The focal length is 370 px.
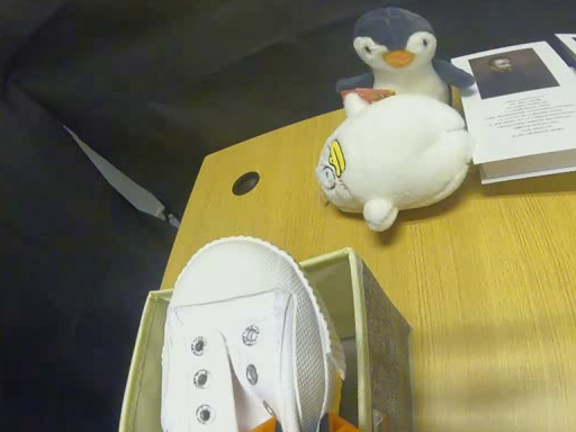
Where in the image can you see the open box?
(376, 331)

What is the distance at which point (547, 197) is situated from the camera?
14.03 inches

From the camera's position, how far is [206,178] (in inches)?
30.41

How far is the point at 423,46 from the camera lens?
15.43 inches

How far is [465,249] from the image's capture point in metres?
0.38

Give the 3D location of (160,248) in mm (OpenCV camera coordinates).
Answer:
(-358, 93, 990)

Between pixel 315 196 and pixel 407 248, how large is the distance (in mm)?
187

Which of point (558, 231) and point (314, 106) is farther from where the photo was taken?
point (314, 106)

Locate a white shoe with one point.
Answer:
[234, 342]

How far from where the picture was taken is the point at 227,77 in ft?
2.39

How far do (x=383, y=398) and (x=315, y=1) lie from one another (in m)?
0.69

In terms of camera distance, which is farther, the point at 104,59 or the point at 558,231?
the point at 104,59

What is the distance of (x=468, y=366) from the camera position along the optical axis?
0.963 ft

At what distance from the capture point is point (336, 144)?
0.44 metres

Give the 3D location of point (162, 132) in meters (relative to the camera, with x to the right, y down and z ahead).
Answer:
(-0.309, -0.248, 0.867)

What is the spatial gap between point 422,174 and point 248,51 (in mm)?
495

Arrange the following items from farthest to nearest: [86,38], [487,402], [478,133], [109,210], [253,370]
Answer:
[109,210] > [86,38] > [478,133] > [487,402] > [253,370]

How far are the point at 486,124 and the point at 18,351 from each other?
935 millimetres

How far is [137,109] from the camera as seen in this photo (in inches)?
31.82
